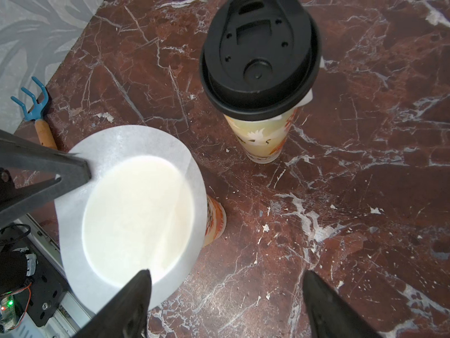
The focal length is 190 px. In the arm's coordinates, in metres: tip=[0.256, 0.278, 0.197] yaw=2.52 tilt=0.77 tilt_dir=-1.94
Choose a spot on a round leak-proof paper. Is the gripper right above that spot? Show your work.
Round leak-proof paper: pixel (134, 213)
Spot straight below the gripper: (256, 246)
Gap right in the image ≈ -0.073 m
Gap up in the image ≈ 0.031 m
Image right, in the arm's axes = (cos(yaw), sin(yaw)) = (cos(2.52), sin(2.52)) = (-0.813, 0.582)
Image up, in the arm's axes = (-sin(yaw), cos(yaw)) = (-0.582, -0.813)
Move = gap right × image right + gap up × image up = -0.073 × (-0.813, 0.582) + 0.031 × (-0.582, -0.813) = (0.041, -0.068) m
Target = tip + move = (0.256, 0.278) + (0.041, -0.068) = (0.297, 0.210) m
Length of the move = √(0.041² + (-0.068)²) = 0.079 m
Lined up (within 0.02 m)? 0.079 ≥ 0.02, so no
